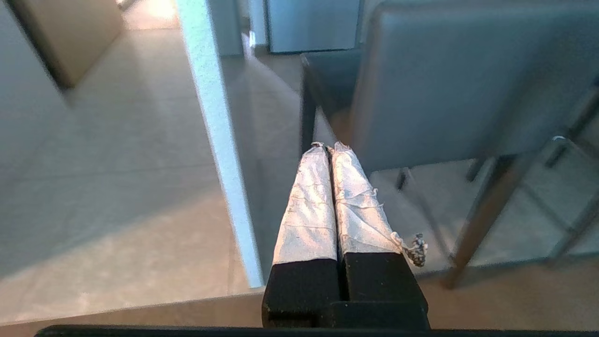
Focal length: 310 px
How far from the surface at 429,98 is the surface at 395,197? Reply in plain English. Measured point to point, the surface at 395,197 and the surface at 429,98 are 31.6 inches apart.
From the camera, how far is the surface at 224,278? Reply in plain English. The surface at 224,278 is at a depth of 36.9 inches.
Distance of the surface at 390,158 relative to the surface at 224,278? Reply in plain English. The distance from the surface at 224,278 to the surface at 390,158 is 26.6 inches.
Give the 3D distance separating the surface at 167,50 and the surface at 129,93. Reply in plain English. The real-world distance between the surface at 167,50 and the surface at 129,93 is approximately 23.8 inches.
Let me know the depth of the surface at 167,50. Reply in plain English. The camera sees the surface at 167,50 at a depth of 85.6 inches.
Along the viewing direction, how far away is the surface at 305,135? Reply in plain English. The surface at 305,135 sits 36.7 inches from the camera.
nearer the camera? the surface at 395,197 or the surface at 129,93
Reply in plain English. Weighing the surface at 395,197 against the surface at 129,93 for camera distance, the nearer is the surface at 395,197.
